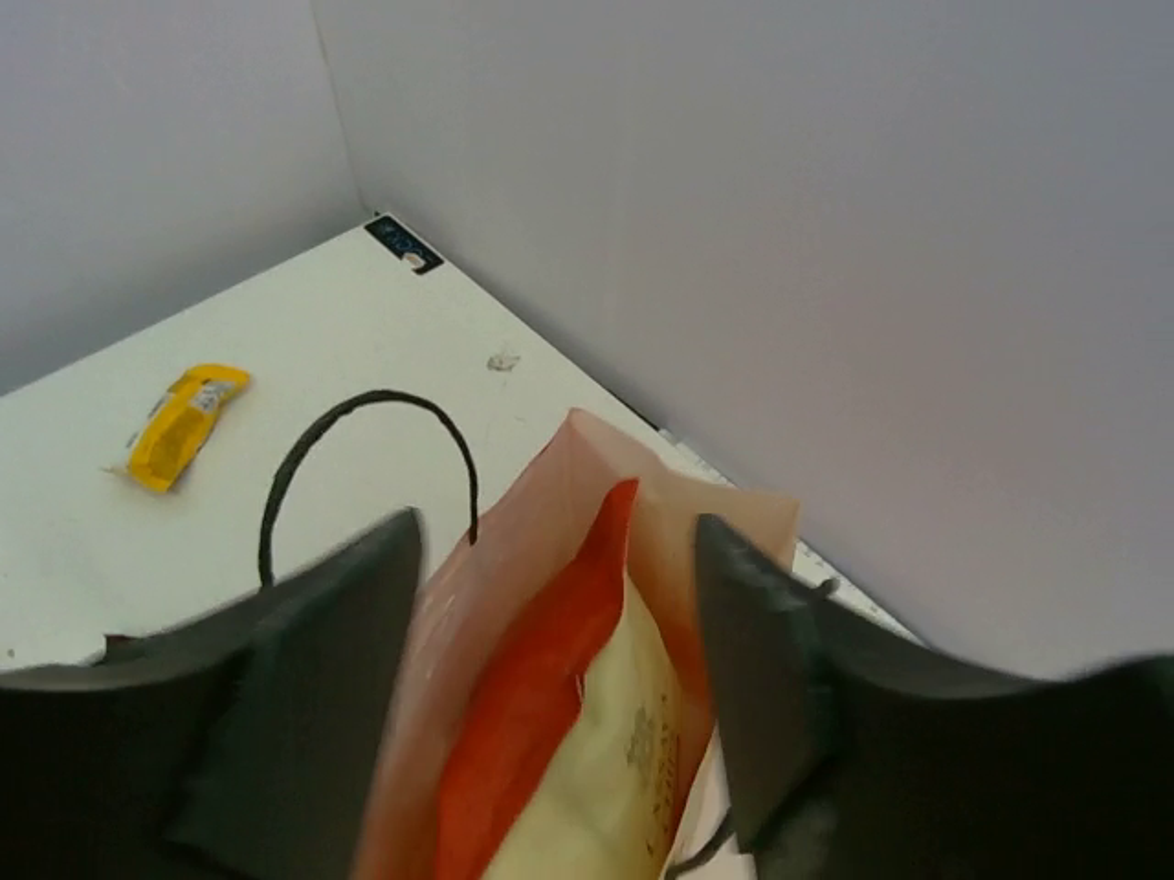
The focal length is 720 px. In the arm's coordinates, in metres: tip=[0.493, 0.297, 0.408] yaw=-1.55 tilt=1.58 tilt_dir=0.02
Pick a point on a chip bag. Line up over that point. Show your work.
Chip bag: at (624, 734)
Where the gripper would land: (550, 751)
Gap right in the picture: about 0.028 m
Gap up in the picture: about 0.008 m
Picture right, in the arm's axes = (cos(yaw), sin(yaw)) = (cos(-1.55), sin(-1.55)) = (0.021, -1.000)
Picture up, in the arm's axes = (-sin(yaw), cos(yaw)) = (1.000, 0.021)
Move = gap right * picture right + gap up * picture up = 0.028 * (0.021, -1.000) + 0.008 * (1.000, 0.021) = (0.009, -0.028) m
Target = tip + move = (0.493, 0.297) + (0.009, -0.028) = (0.502, 0.269) m
Distance to move = sqrt(0.009^2 + (-0.028)^2) = 0.029 m
Already lined up (within 0.02 m)? 0.029 >= 0.02, so no
